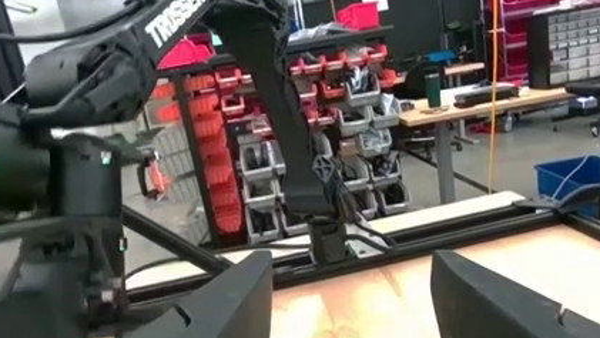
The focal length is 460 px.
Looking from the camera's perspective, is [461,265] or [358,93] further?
[358,93]

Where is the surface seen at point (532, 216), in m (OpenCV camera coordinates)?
(0.360, 0.073, 0.704)

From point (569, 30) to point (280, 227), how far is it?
5.838ft

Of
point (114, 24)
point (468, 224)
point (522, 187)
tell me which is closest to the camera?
point (114, 24)

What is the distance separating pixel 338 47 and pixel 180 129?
0.978 meters

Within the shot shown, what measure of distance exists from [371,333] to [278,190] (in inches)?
72.44

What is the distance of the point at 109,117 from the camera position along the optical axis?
1.009 feet

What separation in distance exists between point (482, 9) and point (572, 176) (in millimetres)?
2576

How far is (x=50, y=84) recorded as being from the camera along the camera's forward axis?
29.9 cm

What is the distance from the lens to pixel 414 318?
532 millimetres

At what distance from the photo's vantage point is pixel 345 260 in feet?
2.211

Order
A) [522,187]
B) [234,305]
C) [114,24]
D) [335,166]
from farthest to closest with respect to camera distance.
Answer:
[522,187], [335,166], [114,24], [234,305]

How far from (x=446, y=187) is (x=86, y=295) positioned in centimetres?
257.3

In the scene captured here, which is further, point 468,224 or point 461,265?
point 468,224

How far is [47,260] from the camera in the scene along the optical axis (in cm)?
27.3

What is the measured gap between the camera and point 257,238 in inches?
95.31

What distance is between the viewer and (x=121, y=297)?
11.81 inches

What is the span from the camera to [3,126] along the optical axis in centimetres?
26.0

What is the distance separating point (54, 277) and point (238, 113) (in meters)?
2.172

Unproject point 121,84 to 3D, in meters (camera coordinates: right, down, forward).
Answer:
(-0.119, -0.056, 0.313)

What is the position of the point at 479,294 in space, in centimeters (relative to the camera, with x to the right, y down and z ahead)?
(3.1, 2.2, 7.9)

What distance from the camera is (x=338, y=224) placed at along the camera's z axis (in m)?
0.660

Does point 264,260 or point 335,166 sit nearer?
point 264,260
